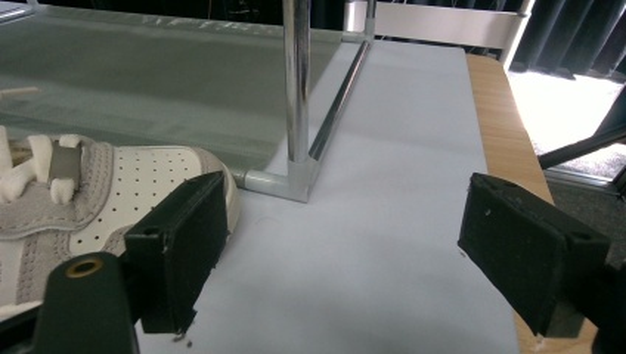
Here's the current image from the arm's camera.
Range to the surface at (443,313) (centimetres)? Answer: ~12.9 centimetres
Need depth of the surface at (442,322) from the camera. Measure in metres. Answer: ~0.127 metres
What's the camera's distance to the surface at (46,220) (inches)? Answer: ~4.1 inches
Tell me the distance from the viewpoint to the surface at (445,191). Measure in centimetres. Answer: ~18.6 centimetres
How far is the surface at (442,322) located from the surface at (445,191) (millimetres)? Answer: ~81 millimetres
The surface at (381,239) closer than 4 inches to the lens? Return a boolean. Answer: false
